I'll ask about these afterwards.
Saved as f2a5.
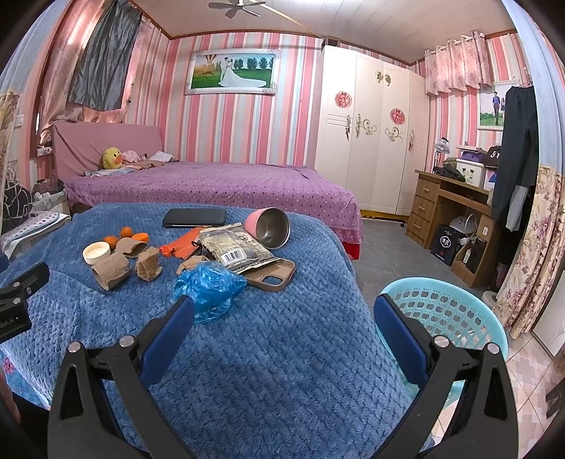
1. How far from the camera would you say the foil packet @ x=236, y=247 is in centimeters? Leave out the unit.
33
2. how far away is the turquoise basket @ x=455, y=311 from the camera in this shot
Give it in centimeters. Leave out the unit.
30
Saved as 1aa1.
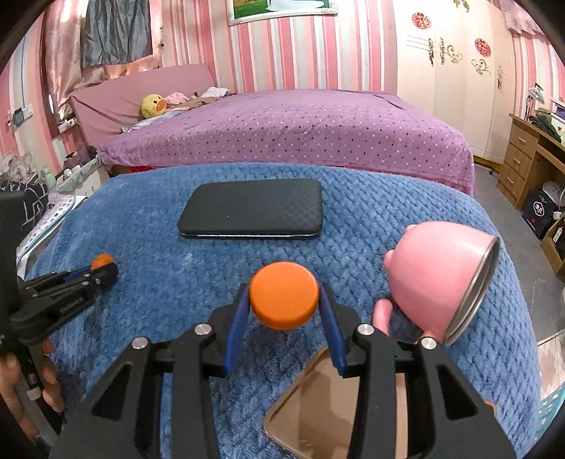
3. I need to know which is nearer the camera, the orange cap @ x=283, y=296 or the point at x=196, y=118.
orange cap @ x=283, y=296
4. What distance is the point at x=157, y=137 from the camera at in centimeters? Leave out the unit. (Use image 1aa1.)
91
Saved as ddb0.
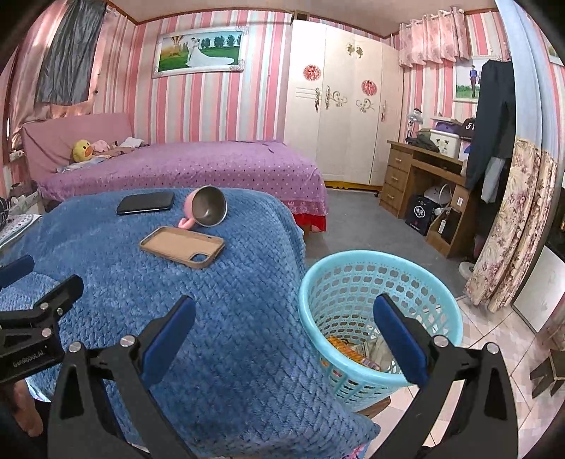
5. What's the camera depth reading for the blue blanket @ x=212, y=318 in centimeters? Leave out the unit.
22
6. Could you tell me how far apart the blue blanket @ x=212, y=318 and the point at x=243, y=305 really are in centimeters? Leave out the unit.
4
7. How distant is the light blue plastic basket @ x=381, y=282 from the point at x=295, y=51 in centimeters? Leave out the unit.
262
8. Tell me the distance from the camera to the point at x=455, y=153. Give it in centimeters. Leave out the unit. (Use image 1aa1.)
61
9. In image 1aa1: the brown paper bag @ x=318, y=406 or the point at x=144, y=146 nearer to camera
brown paper bag @ x=318, y=406
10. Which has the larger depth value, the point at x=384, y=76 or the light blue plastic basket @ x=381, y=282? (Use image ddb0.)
point at x=384, y=76
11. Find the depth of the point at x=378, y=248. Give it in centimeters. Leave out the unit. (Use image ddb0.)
142
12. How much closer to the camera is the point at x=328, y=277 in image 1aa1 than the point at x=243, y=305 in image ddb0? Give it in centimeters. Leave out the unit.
7
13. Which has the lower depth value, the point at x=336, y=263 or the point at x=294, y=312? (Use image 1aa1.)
point at x=294, y=312
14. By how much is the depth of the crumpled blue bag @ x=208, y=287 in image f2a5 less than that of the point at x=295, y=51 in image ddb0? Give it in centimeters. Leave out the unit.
163
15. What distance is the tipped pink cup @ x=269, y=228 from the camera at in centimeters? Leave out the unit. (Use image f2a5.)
45
